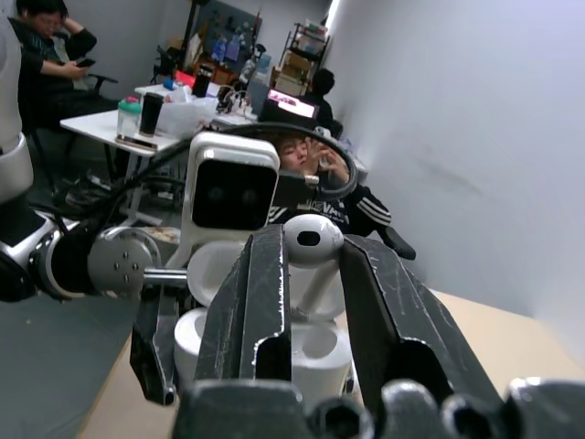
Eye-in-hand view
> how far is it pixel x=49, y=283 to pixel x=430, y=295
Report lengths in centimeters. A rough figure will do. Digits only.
30
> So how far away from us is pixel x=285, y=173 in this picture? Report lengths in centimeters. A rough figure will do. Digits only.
20
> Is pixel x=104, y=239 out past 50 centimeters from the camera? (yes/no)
no
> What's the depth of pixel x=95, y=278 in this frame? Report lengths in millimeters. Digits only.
275
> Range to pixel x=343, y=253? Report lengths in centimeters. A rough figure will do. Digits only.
10
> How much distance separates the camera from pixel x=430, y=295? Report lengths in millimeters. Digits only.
67
